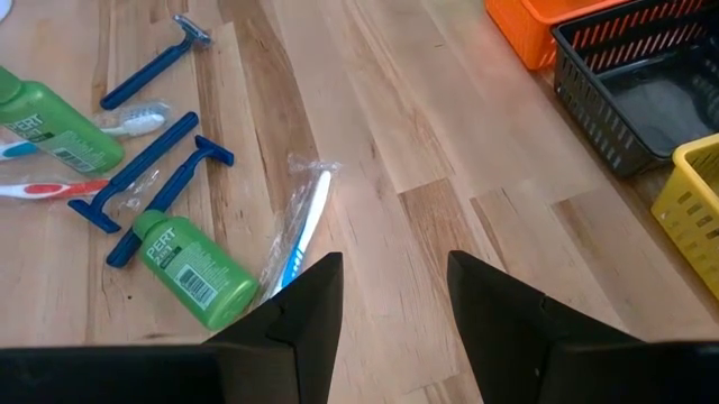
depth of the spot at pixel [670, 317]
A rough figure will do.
~20cm.

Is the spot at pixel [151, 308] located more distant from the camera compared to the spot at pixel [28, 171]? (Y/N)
N.

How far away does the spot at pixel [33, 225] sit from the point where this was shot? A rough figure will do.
~28cm.

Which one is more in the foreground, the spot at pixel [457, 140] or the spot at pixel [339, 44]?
The spot at pixel [457, 140].

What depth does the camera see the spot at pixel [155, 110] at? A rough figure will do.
~31cm.

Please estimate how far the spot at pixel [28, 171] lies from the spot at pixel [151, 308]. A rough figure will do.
~19cm.

